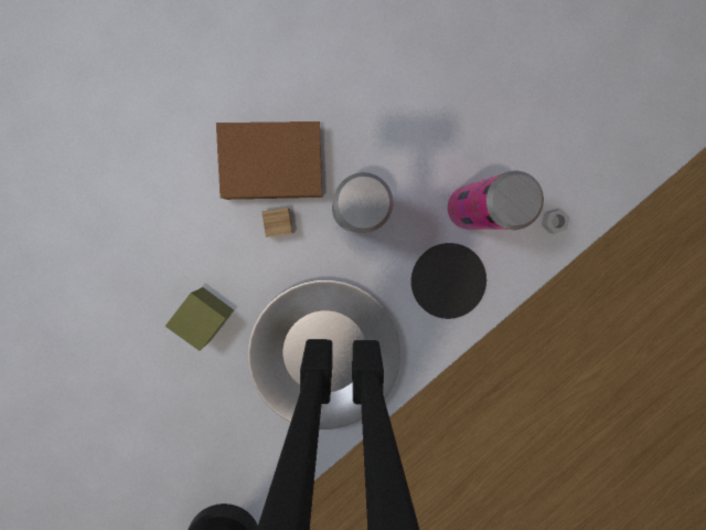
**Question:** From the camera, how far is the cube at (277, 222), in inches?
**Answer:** approximately 18.6 in

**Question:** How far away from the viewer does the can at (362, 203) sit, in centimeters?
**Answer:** approximately 37.2 cm

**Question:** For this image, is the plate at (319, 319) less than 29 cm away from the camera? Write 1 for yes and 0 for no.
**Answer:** 0

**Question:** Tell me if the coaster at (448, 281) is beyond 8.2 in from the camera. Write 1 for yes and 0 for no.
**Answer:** 1

